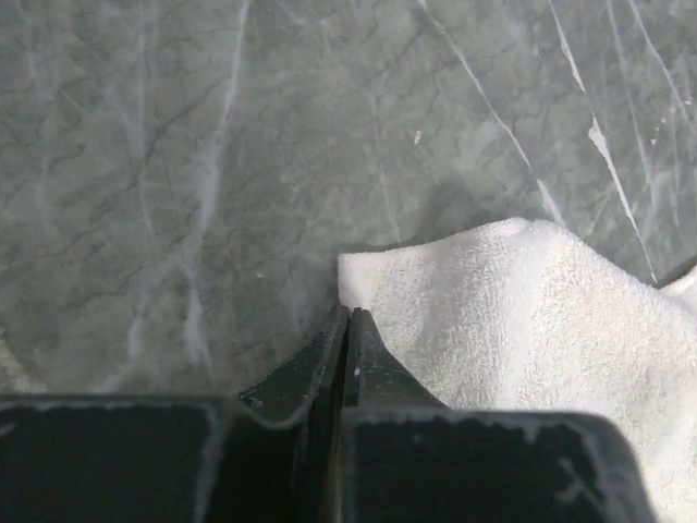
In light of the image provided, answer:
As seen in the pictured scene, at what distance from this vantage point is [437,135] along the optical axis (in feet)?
0.553

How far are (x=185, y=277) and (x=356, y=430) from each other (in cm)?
11.5

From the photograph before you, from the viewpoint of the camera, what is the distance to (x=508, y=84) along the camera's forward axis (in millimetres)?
180

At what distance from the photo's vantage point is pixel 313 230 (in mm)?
152

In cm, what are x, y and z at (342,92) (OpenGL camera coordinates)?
(-0.2, 5.6, -15.6)

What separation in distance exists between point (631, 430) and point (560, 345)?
53 millimetres

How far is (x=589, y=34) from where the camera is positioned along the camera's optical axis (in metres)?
0.196

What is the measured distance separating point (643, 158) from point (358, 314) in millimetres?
161

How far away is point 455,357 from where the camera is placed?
164 millimetres

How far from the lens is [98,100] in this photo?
0.430ft

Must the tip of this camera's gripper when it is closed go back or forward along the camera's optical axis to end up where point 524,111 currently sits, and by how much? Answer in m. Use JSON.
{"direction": "forward", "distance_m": 0.033}

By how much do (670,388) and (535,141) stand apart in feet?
0.400

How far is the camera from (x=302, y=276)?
0.150 meters

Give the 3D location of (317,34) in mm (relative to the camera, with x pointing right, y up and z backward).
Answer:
(-10, 74, -154)

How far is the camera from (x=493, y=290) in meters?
0.165

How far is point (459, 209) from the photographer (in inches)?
6.74

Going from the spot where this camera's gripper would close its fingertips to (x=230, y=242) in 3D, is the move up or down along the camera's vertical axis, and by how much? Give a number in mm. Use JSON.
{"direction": "up", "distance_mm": 24}

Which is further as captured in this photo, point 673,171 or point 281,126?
point 673,171

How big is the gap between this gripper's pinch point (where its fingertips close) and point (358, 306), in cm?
1.0

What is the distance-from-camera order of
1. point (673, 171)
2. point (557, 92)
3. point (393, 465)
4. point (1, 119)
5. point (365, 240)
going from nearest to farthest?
point (393, 465)
point (1, 119)
point (365, 240)
point (557, 92)
point (673, 171)

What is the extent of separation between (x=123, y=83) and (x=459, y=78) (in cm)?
11.2

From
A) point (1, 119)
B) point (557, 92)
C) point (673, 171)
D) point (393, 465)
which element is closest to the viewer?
point (393, 465)

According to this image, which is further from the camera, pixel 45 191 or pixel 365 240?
pixel 365 240

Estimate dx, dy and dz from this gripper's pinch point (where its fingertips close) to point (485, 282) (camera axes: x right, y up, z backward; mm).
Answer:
(48, 11, -15)

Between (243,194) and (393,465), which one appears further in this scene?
(243,194)

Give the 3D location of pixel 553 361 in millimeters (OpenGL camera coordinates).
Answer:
(81, -39, -180)

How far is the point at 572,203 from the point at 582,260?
0.026 metres
